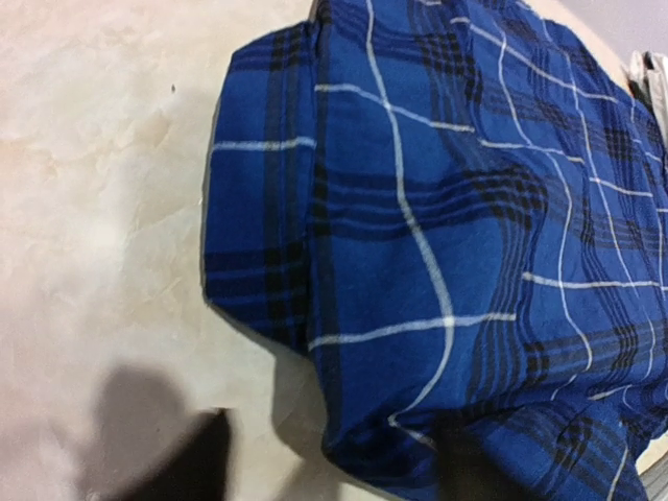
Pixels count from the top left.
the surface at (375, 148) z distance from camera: 6.4 inches
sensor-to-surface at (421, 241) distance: 5.3 inches
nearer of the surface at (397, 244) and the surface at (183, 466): the surface at (183, 466)
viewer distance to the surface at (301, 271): 5.2 inches
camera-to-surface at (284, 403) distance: 5.4 inches
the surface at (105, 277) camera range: 4.9 inches
